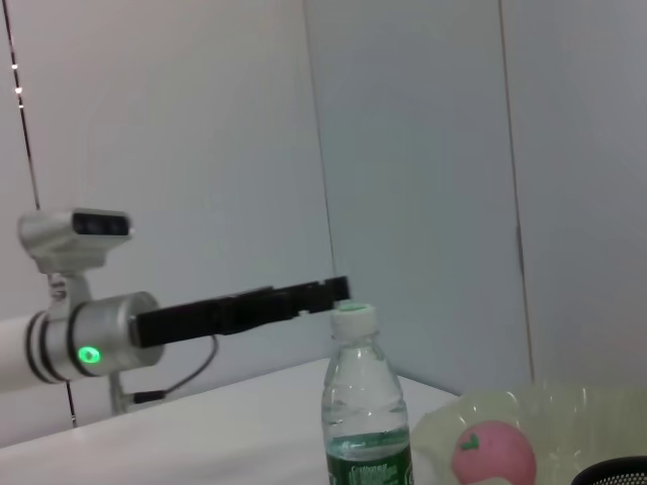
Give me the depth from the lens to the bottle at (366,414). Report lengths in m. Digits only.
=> 0.415
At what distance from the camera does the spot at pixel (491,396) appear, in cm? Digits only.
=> 57.5
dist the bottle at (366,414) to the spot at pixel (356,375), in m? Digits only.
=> 0.027
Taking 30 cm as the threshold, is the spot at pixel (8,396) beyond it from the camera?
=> Yes
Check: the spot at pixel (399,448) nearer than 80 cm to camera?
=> Yes
